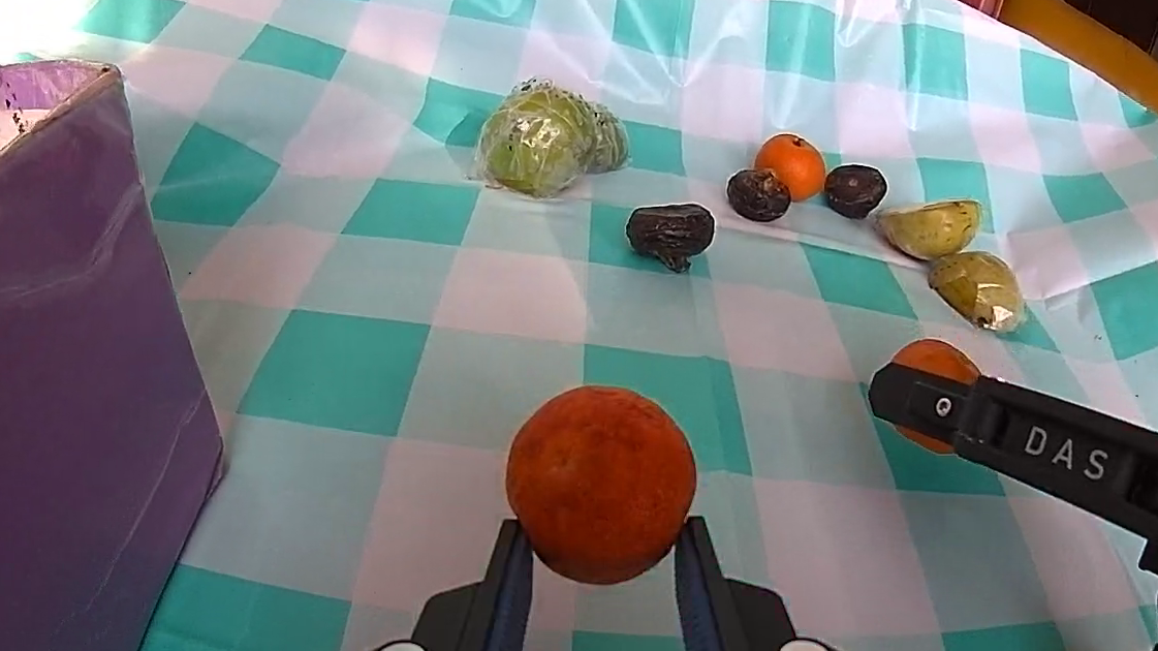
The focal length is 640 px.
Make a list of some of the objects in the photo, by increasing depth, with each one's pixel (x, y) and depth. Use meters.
1. dark purple fruit: [673, 235]; 0.266 m
2. green wrapped cabbage: [543, 135]; 0.295 m
3. yellow-green fruit: [980, 286]; 0.304 m
4. yellow-green fruit: [932, 230]; 0.318 m
5. dark purple fruit: [758, 195]; 0.330 m
6. dark purple fruit: [853, 191]; 0.363 m

